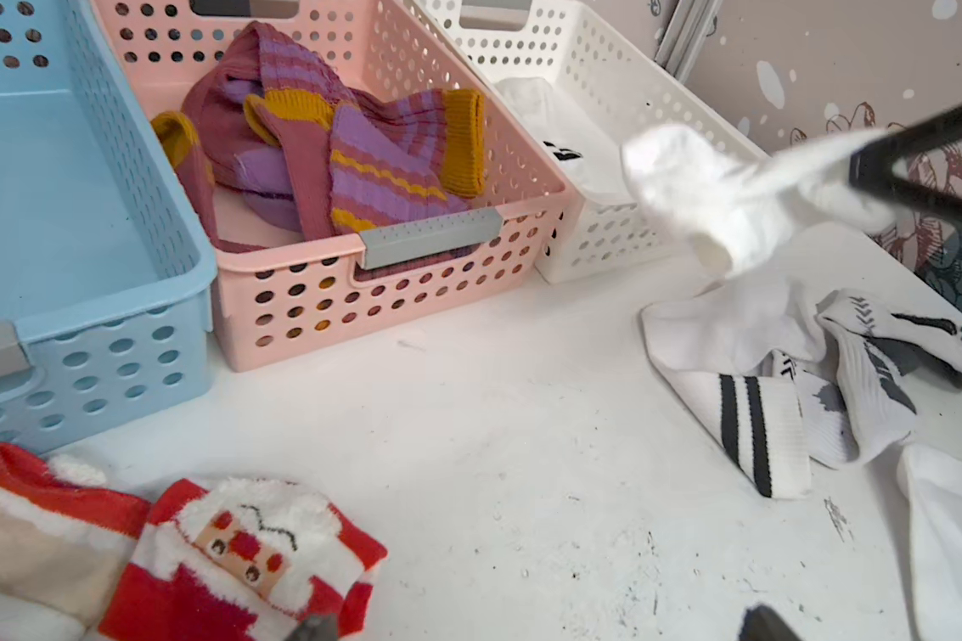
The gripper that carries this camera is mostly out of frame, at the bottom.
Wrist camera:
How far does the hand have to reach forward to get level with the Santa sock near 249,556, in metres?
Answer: 0.09 m
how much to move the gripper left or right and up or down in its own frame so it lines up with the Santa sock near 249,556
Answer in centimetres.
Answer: left 10 cm and down 8 cm
